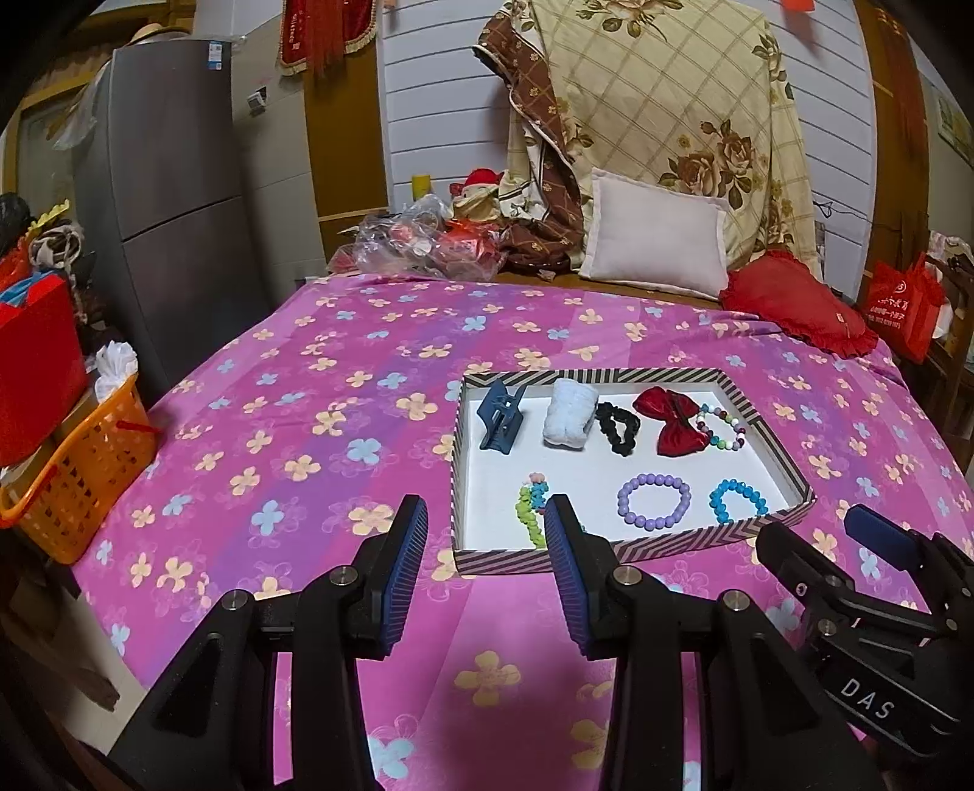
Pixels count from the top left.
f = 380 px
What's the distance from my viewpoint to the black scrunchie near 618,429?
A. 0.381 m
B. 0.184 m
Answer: A. 0.381 m
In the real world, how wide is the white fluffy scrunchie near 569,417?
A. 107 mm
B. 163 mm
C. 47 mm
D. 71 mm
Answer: C. 47 mm
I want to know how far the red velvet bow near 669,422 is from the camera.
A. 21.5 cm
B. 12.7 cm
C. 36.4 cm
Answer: C. 36.4 cm
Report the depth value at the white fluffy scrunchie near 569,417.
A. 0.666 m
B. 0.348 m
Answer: B. 0.348 m
